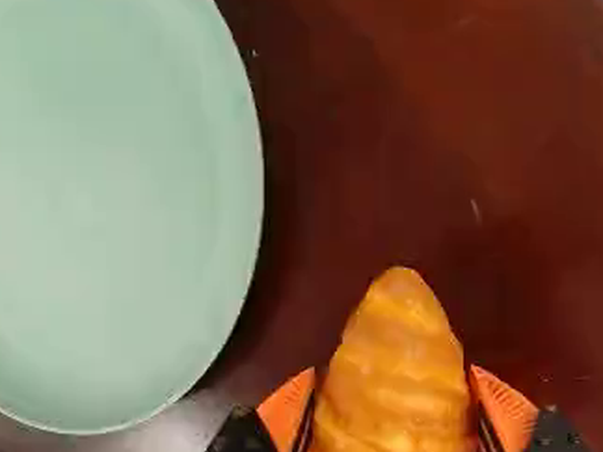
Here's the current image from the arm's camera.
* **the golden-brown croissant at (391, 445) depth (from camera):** 6 inches
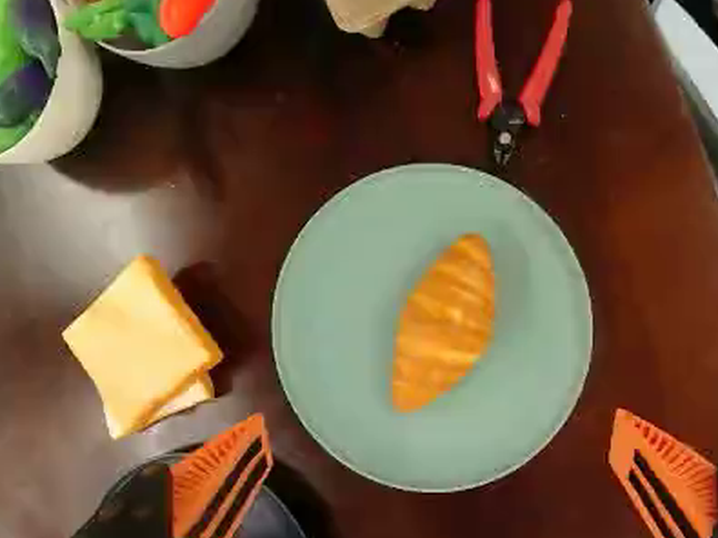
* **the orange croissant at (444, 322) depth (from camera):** 12 inches
